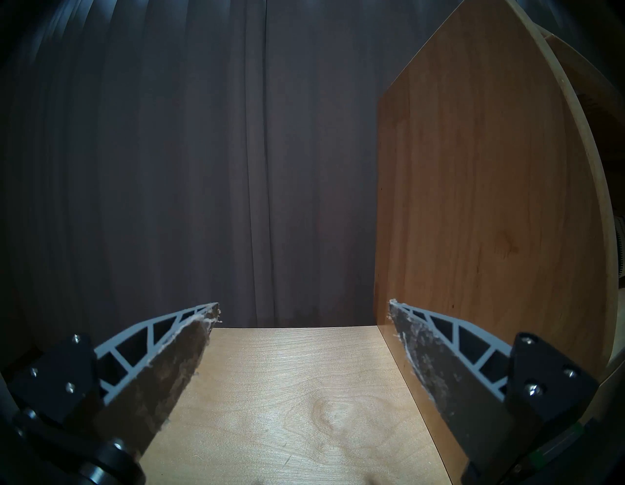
1. In the actual world, the cabinet near (x=472, y=202) is how far from the surface at (x=312, y=358)? A rough figure will do. Tell me briefly.
Around 293 mm.
2. Depth-wise, the cabinet near (x=472, y=202) or the surface at (x=348, y=265): which comes first? Answer in a sentence.
The closer one is the cabinet near (x=472, y=202).
3. Judge whether the surface at (x=434, y=294) lies more than 90 mm away from the camera.
Yep.
4. whats closer to the camera the surface at (x=235, y=214) or the surface at (x=332, y=423)
Tell me briefly.
The surface at (x=332, y=423).
5. Need the closer of the surface at (x=312, y=358) and the surface at (x=153, y=34) to the camera. Answer in a sentence.
The surface at (x=312, y=358) is in front.
6. please estimate depth for the surface at (x=377, y=390)
A rough figure will do. Tell me briefly.
Roughly 277 mm from the viewpoint.
7. Distance between the surface at (x=434, y=294) and the surface at (x=235, y=214) please
A rough figure will do. Tell me briefly.
~816 mm
